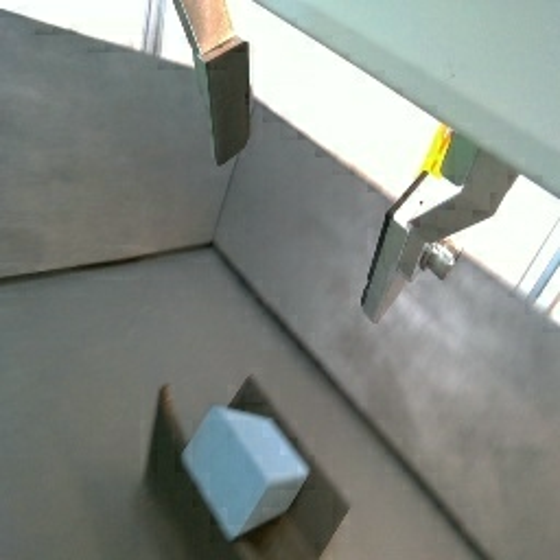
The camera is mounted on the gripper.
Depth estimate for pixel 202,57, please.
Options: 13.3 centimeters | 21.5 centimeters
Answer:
13.3 centimeters
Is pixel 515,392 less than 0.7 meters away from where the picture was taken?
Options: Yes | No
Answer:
Yes
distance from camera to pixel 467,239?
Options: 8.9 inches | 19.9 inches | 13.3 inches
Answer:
19.9 inches
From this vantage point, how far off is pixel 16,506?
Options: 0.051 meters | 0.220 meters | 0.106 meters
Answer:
0.220 meters
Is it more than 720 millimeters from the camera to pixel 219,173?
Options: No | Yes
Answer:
No
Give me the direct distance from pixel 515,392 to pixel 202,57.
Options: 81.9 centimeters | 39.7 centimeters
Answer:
39.7 centimeters
